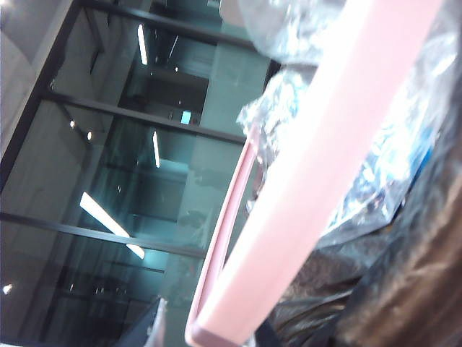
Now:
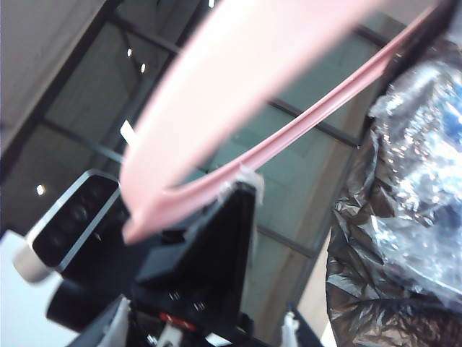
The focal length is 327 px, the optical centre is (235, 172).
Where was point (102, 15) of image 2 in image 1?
[37, 96]
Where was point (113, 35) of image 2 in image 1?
[52, 111]
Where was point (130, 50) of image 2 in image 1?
[72, 121]
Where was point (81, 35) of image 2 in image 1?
[19, 120]
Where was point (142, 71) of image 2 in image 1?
[89, 139]
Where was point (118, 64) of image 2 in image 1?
[63, 138]
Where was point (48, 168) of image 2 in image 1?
[11, 261]
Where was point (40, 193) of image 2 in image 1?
[6, 292]
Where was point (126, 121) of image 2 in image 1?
[85, 193]
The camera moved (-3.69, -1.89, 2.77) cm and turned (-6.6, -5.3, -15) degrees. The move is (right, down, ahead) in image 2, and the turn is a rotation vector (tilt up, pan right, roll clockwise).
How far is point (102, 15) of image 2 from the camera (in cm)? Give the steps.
In image 1: (37, 96)
Lens distortion: small
Without the rotation = (37, 96) rotated by (6.6, 5.3, 15) degrees = (99, 15)
Shift in x = 99 - 102 = -3 px, too small to triangulate
Depth by eye ≈ 287.8 cm
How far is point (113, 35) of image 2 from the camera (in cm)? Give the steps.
In image 1: (52, 111)
Lens distortion: small
Without the rotation = (52, 111) rotated by (6.6, 5.3, 15) degrees = (110, 33)
Shift in x = 110 - 113 = -3 px, too small to triangulate
Depth by eye ≈ 307.1 cm
